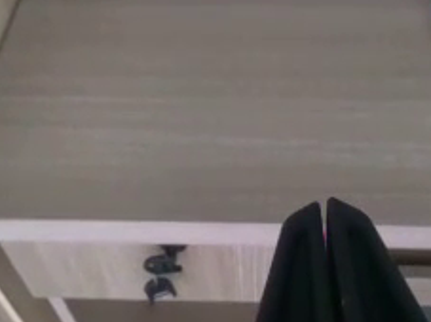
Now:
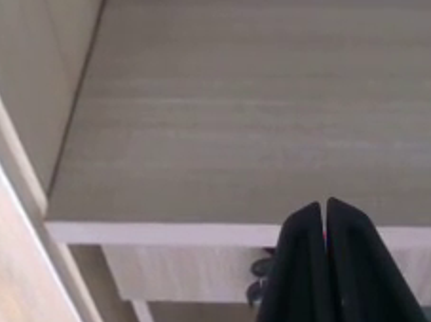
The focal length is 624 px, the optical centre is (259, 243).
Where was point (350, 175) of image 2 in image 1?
[243, 172]
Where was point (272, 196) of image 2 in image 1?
[166, 193]
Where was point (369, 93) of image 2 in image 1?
[270, 91]
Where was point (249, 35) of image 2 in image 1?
[159, 33]
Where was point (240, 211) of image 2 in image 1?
[134, 208]
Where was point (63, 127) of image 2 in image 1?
out of view
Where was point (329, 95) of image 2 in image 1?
[230, 93]
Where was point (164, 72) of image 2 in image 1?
[69, 71]
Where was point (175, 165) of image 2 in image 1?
[68, 162]
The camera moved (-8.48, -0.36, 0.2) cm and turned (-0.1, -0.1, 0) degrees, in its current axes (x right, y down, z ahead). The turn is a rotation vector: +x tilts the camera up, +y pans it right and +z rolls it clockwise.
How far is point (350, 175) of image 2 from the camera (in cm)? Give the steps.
In image 1: (243, 172)
Lens distortion: small
Without the rotation = (243, 172) rotated by (0.1, 0.1, 0) degrees = (244, 171)
Parallax in x = 244 - 350 = -106 px
Pixels from centre = 244 - 259 = -15 px
Depth = (focal length · move right - pixels from centre · move ahead) / parallax = (624 · (-8.48) - (-15) · 0.2) / (-106) = (-5291.52 - (-3)) / (-106) = -5288.52 / (-106) = 49.9 cm
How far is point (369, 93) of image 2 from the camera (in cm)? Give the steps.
In image 1: (270, 91)
Lens distortion: small
Without the rotation = (270, 91) rotated by (0.1, 0.1, 0) degrees = (271, 90)
Parallax in x = 271 - 369 = -98 px
Pixels from centre = 271 - 259 = 12 px
Depth = (focal length · move right - pixels from centre · move ahead) / parallax = (624 · (-8.48) - 12 · 0.2) / (-98) = (-5291.52 - 2.4) / (-98) = -5293.92 / (-98) = 54.0 cm
